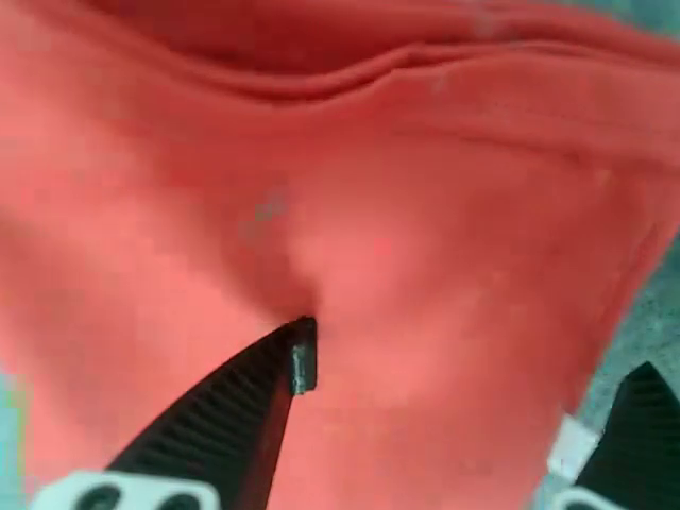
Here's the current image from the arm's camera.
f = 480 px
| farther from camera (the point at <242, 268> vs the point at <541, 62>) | point at <242, 268> |
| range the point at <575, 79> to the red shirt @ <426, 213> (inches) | 1.7 |
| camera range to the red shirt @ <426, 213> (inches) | 4.7 |
